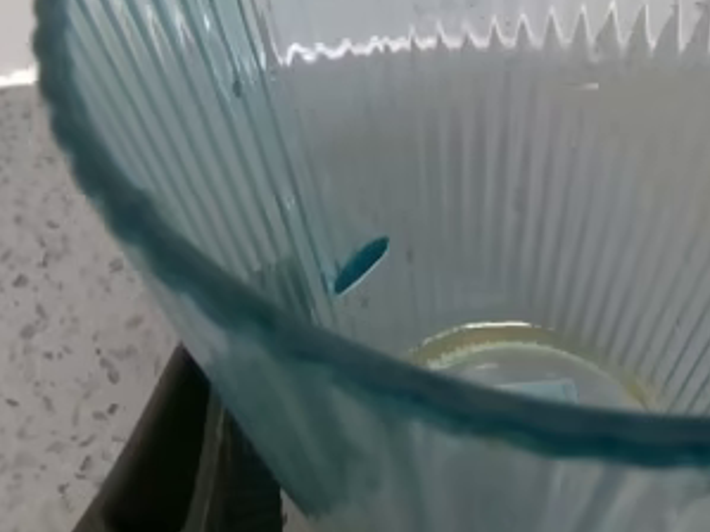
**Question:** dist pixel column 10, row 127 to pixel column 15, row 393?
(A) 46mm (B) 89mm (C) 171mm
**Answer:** B

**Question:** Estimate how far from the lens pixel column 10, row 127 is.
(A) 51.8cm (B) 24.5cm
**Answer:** B

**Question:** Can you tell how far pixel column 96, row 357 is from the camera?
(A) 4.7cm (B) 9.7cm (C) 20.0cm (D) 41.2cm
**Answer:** C

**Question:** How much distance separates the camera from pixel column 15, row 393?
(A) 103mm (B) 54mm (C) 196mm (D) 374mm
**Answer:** C

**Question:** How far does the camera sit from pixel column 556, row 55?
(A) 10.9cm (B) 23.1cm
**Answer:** A

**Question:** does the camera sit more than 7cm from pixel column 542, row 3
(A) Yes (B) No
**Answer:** A

